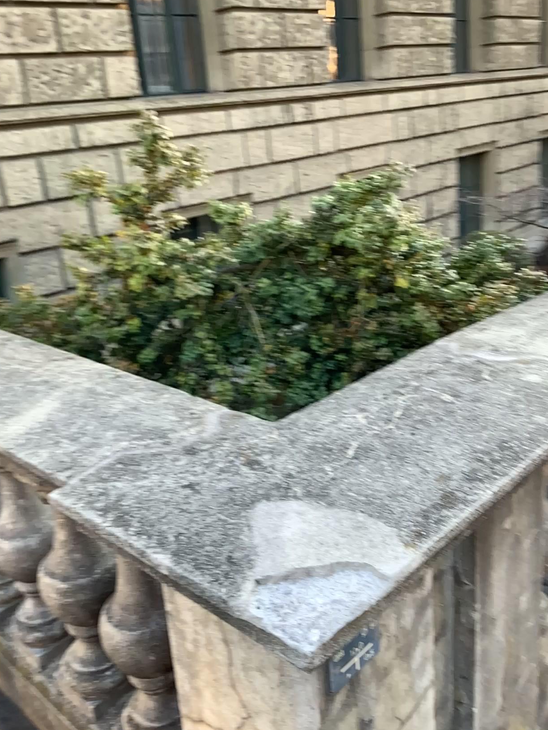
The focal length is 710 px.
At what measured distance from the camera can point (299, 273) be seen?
2.99m

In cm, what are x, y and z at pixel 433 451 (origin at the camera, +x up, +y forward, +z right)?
(-13, 112, 25)

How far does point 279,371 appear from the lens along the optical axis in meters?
2.83

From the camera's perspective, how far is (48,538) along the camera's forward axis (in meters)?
1.89

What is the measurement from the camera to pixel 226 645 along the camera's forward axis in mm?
1104

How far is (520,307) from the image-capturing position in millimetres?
1841

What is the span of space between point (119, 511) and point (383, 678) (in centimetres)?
48

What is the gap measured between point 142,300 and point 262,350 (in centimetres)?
52

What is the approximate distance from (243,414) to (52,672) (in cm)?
108

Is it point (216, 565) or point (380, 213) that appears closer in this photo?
point (216, 565)

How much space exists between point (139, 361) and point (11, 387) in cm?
127

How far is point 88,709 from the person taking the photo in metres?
1.82

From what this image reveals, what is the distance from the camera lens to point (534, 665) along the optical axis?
5.28ft

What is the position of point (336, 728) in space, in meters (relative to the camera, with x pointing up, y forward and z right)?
(-0.53, 1.04, 0.09)

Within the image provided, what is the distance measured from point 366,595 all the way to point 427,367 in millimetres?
673

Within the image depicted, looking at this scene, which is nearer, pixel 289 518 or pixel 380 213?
pixel 289 518

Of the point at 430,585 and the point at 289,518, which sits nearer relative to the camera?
the point at 289,518

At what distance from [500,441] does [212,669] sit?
595 mm

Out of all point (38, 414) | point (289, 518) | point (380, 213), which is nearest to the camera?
point (289, 518)

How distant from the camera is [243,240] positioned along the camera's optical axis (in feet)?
9.85

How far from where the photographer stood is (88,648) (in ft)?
6.23

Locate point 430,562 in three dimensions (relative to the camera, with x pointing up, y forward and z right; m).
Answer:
(-0.29, 1.06, 0.23)

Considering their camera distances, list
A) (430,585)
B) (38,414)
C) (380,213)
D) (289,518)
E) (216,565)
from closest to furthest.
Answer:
1. (216,565)
2. (289,518)
3. (430,585)
4. (38,414)
5. (380,213)
